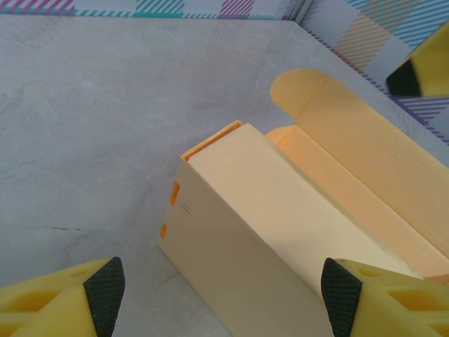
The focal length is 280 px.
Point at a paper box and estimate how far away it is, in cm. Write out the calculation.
Location: (332, 185)
Opposite edges: (207, 302), (408, 138)
Apparent size = √((408 - 207)² + (302 - 138)²) = 259 px
Physical size ≈ 16.0 cm
Distance = focal length · physical size / apparent size = 280 · 16.0 / 259 = 17.3 cm
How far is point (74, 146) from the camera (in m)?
0.22
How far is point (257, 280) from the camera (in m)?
0.12
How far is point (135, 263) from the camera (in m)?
0.18
